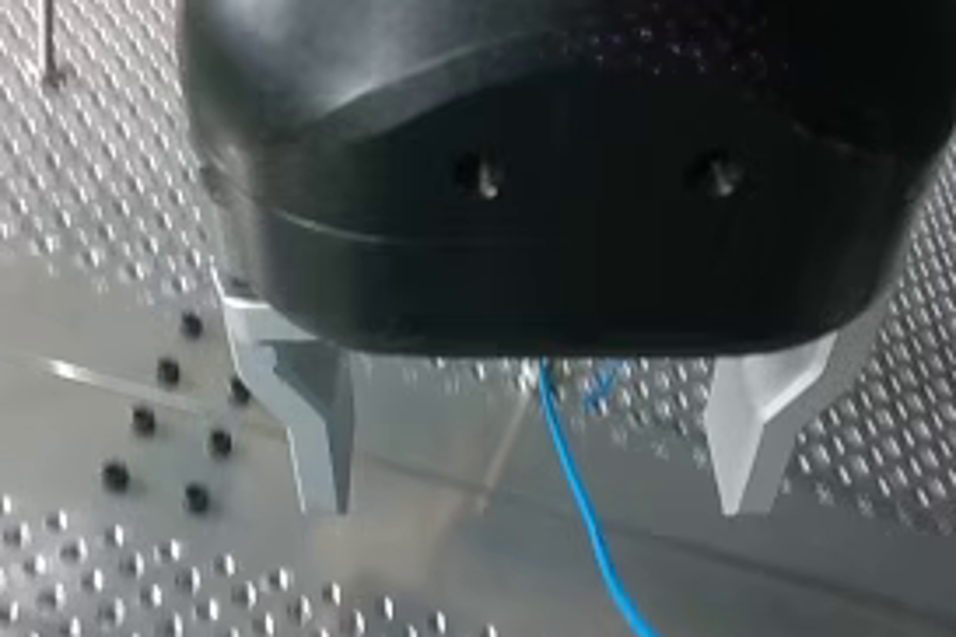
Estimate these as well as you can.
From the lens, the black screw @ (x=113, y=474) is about 39.7 cm away.
